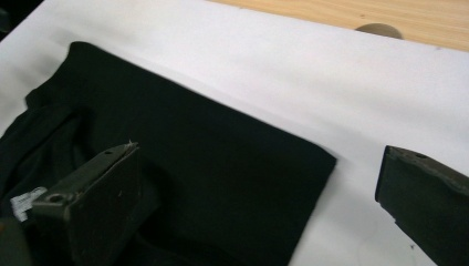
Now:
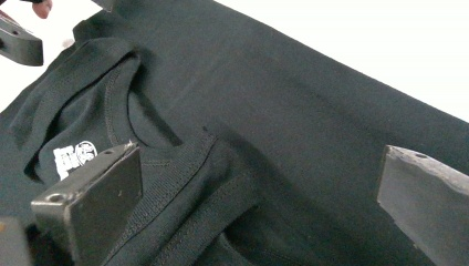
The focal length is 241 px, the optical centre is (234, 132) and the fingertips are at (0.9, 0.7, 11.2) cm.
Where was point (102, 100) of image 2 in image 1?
[50, 153]
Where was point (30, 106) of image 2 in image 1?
out of view
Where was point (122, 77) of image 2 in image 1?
[66, 133]
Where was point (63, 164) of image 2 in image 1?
[20, 208]
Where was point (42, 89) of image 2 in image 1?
[0, 153]
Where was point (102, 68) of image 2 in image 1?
[49, 129]
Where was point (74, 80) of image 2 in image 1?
[26, 142]
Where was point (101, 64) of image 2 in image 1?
[48, 126]
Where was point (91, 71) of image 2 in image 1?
[40, 133]
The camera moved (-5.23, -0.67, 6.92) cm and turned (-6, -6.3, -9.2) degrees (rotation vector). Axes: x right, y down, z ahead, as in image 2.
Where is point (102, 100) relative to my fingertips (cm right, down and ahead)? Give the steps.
Match in image 1: (50, 153)
Lens distortion: small, but the shift is too small to rely on once the turn is undone
Estimated depth: about 19.7 cm
Right of the camera = (x - centre x) * depth / focal length = (102 - 234) * 19.7 / 241 = -10.8 cm
Down from the camera = (y - centre y) * depth / focal length = (100 - 132) * 19.7 / 241 = -2.6 cm
From the fingertips = (right, down, depth) - fingertips = (-10.8, -2.6, 19.7) - (0.9, 0.7, 11.2) = (-11.7, -3.3, 8.5) cm
Between the fingers? no
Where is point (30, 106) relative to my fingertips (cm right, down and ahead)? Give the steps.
Match in image 1: out of view, so can't triangulate
Estimated depth: about 19.8 cm
Right of the camera: about -16.9 cm
Down from the camera: about -2.2 cm
From the fingertips = (right, down, depth) - fingertips = (-16.9, -2.2, 19.8) - (0.9, 0.7, 11.2) = (-17.8, -2.9, 8.6) cm
Between the fingers? no
